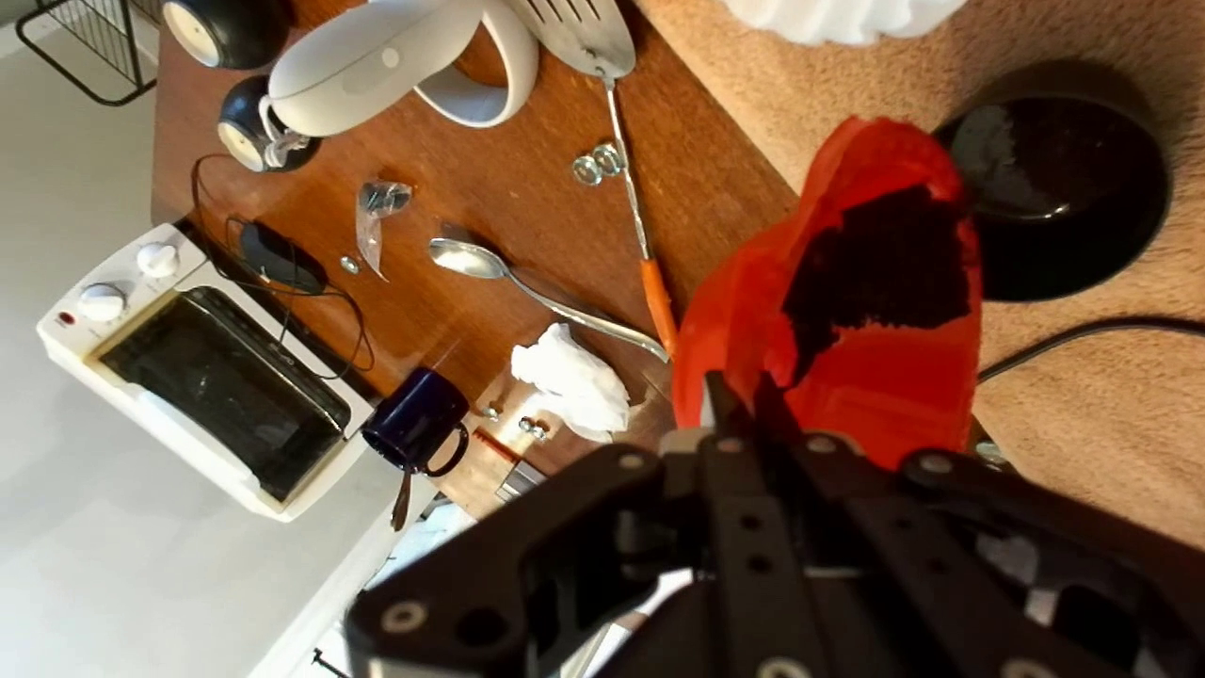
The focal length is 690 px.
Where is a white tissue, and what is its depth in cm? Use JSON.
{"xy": [584, 394], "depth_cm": 59.4}
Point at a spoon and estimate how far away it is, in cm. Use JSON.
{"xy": [457, 255], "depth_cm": 54.7}
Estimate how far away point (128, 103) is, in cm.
176.3
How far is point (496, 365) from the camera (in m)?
0.707
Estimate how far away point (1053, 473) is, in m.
0.380
